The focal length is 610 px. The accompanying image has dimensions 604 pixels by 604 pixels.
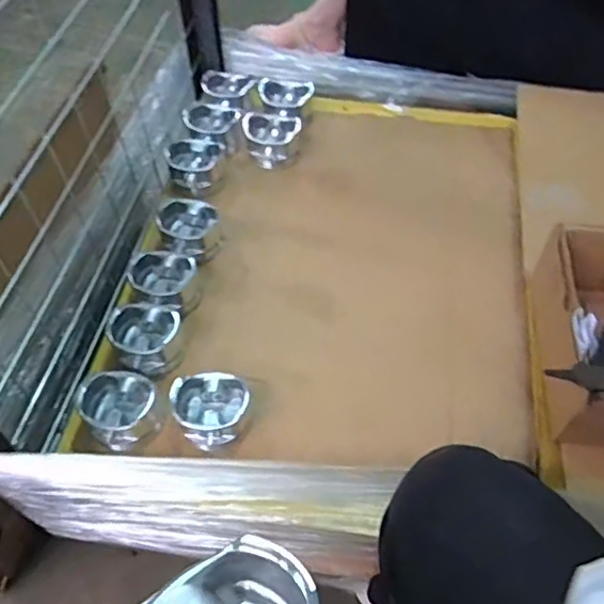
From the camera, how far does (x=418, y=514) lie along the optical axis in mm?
399

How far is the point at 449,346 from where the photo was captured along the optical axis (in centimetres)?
67.2

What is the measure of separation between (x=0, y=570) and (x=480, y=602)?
655 mm

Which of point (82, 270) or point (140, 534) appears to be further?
point (82, 270)

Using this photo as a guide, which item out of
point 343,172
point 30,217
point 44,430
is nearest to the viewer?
point 30,217

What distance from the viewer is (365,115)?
0.924m

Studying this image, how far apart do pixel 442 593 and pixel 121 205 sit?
55.6 centimetres

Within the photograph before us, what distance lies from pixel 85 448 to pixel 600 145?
81.8cm

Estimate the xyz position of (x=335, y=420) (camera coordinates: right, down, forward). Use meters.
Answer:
(0.036, 0.127, 0.648)

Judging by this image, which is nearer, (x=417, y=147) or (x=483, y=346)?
(x=483, y=346)

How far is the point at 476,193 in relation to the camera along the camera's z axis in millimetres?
818

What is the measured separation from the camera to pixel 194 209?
76.4cm

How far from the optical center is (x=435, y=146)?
0.889 m

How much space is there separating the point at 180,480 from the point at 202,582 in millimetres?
278

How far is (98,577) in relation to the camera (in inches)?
31.38

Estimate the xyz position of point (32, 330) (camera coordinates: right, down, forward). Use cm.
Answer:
(-25.8, 2.7, 59.3)

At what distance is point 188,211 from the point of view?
2.506 feet

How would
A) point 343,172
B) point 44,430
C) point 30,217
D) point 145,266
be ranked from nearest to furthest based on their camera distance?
point 30,217
point 44,430
point 145,266
point 343,172

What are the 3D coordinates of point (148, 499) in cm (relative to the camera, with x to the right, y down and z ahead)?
(-13.8, 17.8, 54.8)

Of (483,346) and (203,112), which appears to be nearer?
(483,346)

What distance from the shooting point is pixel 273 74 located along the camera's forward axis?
96.3 cm

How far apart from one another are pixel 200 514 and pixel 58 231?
1.011 feet

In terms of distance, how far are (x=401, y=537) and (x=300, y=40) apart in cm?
124.5
